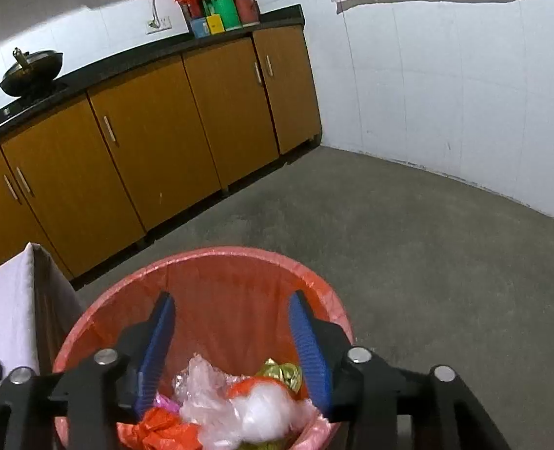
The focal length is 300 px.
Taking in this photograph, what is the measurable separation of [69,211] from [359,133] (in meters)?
1.450

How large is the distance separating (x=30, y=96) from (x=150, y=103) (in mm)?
577

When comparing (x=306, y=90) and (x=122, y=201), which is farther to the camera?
(x=306, y=90)

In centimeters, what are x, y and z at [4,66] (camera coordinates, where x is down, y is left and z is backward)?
(-82.6, 132.7, -86.8)

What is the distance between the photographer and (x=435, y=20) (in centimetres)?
89.2

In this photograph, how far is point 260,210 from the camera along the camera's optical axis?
133.3 centimetres

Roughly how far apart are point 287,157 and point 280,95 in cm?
39.2

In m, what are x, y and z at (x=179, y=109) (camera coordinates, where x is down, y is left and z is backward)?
(-0.476, 0.389, -1.120)

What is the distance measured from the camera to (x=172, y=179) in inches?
47.55

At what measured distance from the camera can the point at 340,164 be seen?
61.41 inches

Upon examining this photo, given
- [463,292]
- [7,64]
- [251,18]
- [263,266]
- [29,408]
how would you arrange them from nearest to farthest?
[29,408] < [263,266] < [463,292] < [7,64] < [251,18]

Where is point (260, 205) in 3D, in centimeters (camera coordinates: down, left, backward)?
(-9.1, 7.6, -137.0)

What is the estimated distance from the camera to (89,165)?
942mm

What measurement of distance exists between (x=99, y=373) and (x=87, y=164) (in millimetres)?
1123

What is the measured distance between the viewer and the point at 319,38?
1.363 m

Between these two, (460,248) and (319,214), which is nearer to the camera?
(460,248)

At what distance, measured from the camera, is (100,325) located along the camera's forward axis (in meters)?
0.276

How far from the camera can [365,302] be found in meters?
0.817

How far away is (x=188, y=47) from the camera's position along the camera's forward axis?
1.040 m

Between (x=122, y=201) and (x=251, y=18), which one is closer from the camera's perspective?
(x=122, y=201)

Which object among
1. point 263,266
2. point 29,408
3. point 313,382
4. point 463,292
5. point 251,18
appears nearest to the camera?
point 29,408

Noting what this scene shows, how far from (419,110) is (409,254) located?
716 millimetres

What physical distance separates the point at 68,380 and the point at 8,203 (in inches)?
45.05
